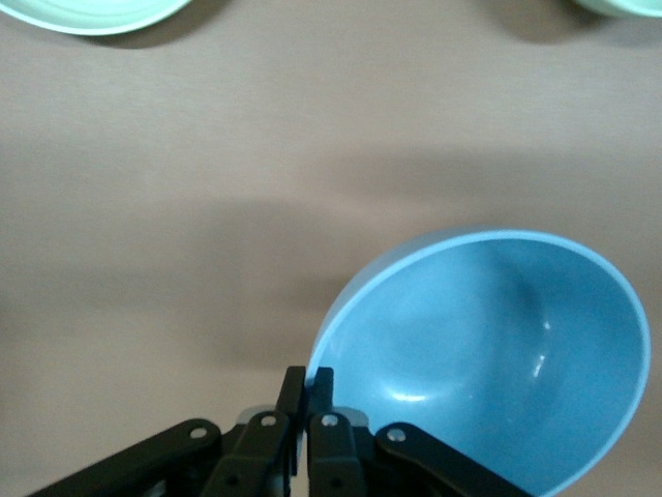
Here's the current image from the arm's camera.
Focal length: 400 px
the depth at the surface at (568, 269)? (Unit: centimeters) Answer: 16.5cm.
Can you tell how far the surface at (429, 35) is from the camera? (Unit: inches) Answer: 10.2in.
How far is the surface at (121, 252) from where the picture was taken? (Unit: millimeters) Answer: 290mm.
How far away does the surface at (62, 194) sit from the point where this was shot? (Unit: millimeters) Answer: 276mm.
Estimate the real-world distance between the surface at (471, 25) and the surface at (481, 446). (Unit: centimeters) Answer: 25.1cm.
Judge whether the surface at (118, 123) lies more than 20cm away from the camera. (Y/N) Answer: Y.
